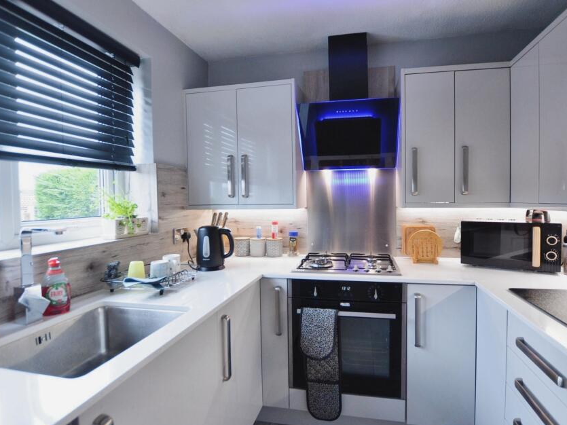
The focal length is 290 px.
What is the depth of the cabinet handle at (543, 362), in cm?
84.3
